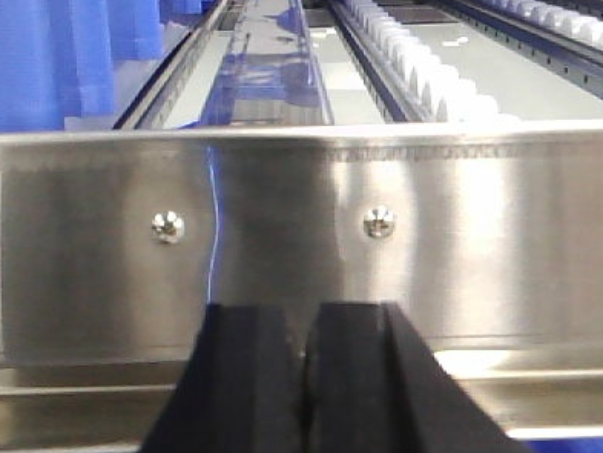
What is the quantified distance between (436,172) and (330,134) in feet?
0.103

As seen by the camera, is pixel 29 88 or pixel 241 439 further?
pixel 29 88

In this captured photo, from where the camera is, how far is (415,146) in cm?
20.7

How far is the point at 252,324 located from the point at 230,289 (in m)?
0.116

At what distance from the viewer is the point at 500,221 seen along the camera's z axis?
214 millimetres

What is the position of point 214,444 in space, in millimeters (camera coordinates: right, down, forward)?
(-9, 22, 80)

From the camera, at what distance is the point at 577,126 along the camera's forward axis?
20.6 centimetres

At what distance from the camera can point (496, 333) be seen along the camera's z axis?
0.740 feet

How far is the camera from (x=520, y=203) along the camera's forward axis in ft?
0.699

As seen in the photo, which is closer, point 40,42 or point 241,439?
point 241,439

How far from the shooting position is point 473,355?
22.7cm

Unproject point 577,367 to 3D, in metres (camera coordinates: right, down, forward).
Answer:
(0.081, 0.041, 0.230)

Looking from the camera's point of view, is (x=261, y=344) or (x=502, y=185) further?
(x=502, y=185)

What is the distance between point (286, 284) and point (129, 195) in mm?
50

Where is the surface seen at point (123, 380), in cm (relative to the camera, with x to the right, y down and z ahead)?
(-5.1, 4.4, 22.5)

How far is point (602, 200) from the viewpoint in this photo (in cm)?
21.3

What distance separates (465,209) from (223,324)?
0.126 meters

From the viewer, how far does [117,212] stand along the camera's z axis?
20.8 cm

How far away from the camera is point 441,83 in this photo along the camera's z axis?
383 millimetres

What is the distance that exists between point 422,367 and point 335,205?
0.120 m

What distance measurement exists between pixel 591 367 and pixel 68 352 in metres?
0.152
